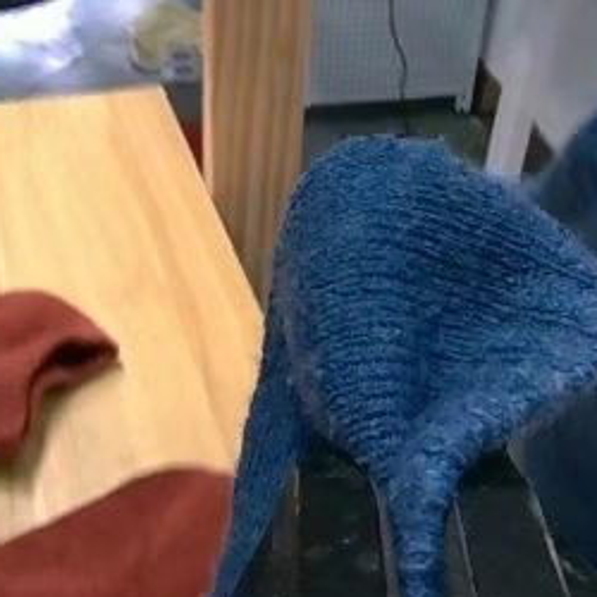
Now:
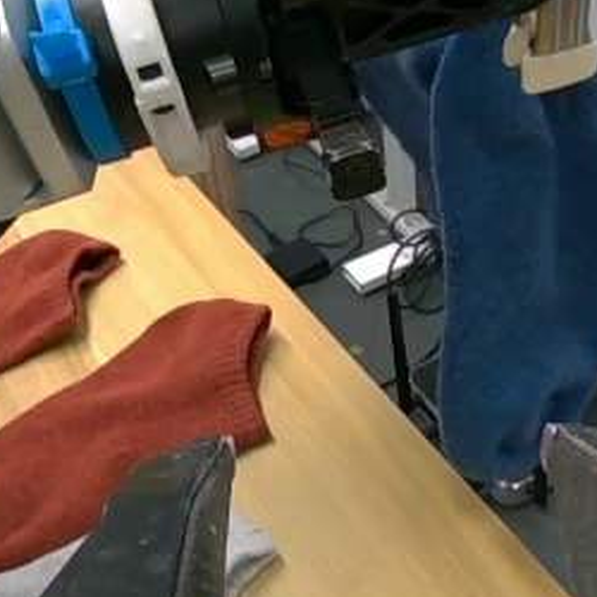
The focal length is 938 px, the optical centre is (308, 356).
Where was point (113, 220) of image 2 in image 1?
[126, 298]
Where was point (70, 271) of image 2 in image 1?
[38, 365]
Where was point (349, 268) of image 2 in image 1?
hidden
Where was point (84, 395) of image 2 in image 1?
out of view
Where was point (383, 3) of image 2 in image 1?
moved
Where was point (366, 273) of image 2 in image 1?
hidden
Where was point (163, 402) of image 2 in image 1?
out of view
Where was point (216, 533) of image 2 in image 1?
on the gripper
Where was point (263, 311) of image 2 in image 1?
hidden
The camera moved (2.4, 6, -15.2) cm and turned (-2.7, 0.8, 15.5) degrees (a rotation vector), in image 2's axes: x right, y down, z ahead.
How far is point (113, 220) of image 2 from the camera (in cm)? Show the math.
Match in image 1: (126, 298)
Lens distortion: small
Without the rotation = (126, 298) rotated by (2.7, -0.8, -15.5) degrees = (97, 307)
Shift in y = 307 - 220 = 87 px
Pixels from centre = 307 - 356 = -49 px
Depth = (focal length * move down - pixels from centre * move ahead) / shift = (938 * 6 - (-49) * (-15.2)) / 87 = (5628 - 744.8) / 87 = 4883.2 / 87 = 56.1 cm
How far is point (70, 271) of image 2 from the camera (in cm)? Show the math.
Match in image 1: (38, 365)
Lens distortion: small
Without the rotation = (38, 365) rotated by (2.7, -0.8, -15.5) degrees = (31, 395)
Shift in y = 395 - 271 = 124 px
Pixels from centre = 395 - 356 = 39 px
Depth = (focal length * move down - pixels from centre * move ahead) / shift = (938 * 6 - 39 * (-15.2)) / 124 = (5628 - (-592.8)) / 124 = 6220.8 / 124 = 50.2 cm
